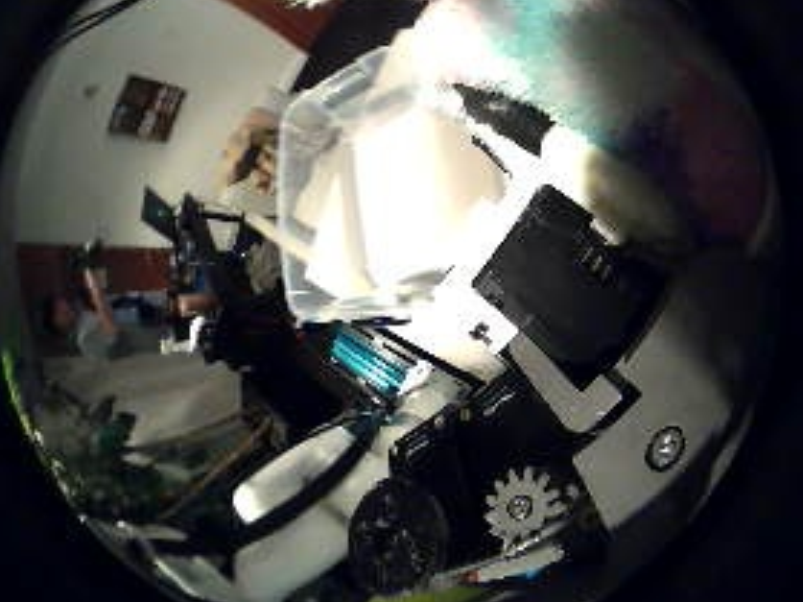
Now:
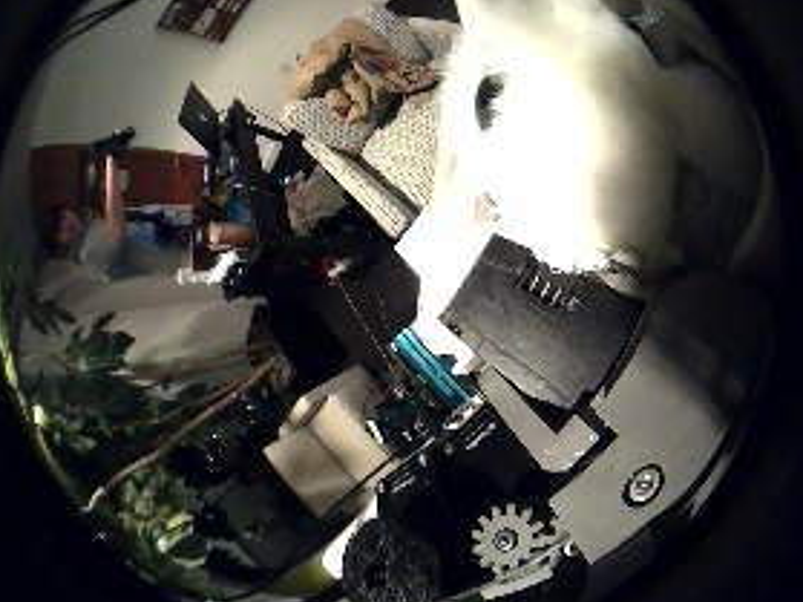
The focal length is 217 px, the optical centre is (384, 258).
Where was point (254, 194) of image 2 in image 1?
[211, 267]
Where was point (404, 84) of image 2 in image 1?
[309, 150]
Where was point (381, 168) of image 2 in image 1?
[309, 222]
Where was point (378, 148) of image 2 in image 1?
[304, 208]
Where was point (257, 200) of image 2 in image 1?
[212, 271]
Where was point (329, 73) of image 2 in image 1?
[245, 159]
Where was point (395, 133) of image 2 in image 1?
[311, 193]
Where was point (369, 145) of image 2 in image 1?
[297, 206]
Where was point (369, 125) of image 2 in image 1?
[291, 189]
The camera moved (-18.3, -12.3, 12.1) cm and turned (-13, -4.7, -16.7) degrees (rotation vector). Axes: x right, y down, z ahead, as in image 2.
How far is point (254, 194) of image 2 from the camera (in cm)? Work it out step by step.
In image 1: (211, 267)
Lens distortion: too large to triangulate
Estimated depth ≈ 71.7 cm
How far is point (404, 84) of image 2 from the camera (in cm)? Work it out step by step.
In image 1: (309, 150)
Lens distortion: too large to triangulate
Estimated depth ≈ 69.9 cm
